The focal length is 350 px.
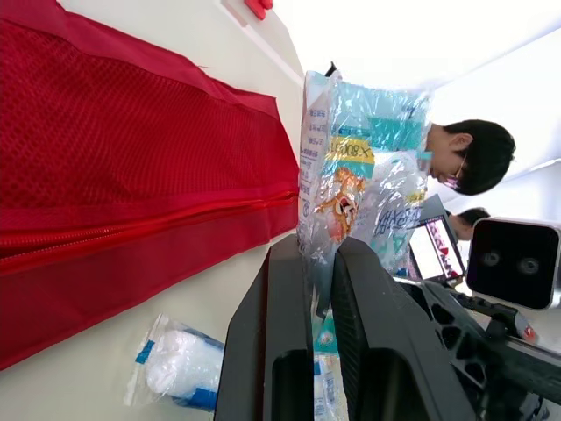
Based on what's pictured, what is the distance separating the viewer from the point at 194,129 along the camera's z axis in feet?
0.882

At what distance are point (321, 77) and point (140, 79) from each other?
18.5 cm

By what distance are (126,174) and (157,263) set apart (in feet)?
0.174

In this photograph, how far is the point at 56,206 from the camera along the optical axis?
151 millimetres

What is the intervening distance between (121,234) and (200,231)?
61 millimetres

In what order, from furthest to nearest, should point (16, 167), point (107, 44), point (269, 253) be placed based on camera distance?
point (107, 44)
point (16, 167)
point (269, 253)

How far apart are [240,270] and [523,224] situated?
0.618 ft

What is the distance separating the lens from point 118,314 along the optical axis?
168mm

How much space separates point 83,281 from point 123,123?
3.92 inches

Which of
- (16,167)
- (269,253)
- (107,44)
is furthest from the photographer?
(107,44)

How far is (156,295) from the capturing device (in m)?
0.185

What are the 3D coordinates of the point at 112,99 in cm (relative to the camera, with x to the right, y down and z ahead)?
(-10.1, -6.7, 20.4)

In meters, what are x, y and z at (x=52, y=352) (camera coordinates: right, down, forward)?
(-0.093, 0.056, 0.138)

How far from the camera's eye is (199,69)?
32.1 cm

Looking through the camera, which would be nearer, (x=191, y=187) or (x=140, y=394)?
(x=140, y=394)

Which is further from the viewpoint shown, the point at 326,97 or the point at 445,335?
the point at 445,335

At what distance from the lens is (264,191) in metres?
0.339

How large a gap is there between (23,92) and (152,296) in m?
0.114

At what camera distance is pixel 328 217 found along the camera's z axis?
8.6 centimetres

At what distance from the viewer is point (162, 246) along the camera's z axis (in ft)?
0.644

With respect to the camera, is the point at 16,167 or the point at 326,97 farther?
the point at 16,167

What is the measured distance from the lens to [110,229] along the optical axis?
6.71 inches

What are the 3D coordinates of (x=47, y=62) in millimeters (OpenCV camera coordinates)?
(-118, -76, 173)
